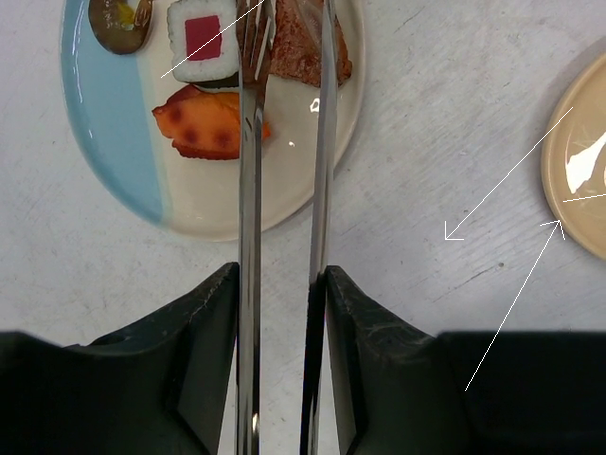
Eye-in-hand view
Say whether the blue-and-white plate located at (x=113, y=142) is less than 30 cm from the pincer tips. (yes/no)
Yes.
